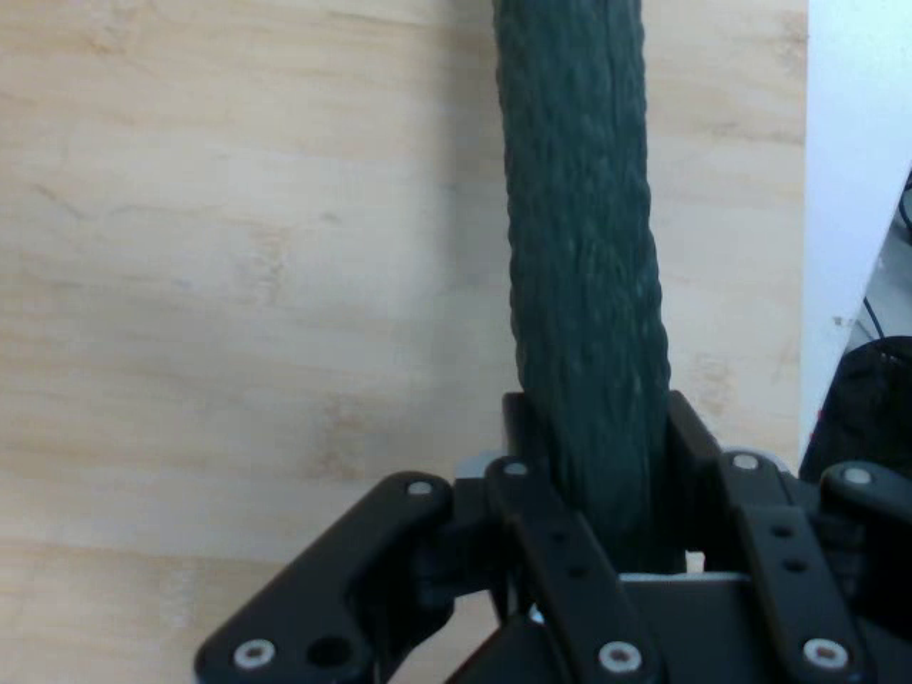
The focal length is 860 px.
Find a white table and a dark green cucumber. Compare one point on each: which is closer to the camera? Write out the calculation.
White table: at (854, 143), depth: about 28.8 cm
Dark green cucumber: at (576, 258), depth: about 17.1 cm
Compare the depths: 17.1 < 28.8
Answer: dark green cucumber
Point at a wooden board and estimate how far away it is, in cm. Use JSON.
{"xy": [242, 284], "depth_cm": 25.4}
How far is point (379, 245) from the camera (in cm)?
26.0
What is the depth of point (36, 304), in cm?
24.8
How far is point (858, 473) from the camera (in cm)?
14.9
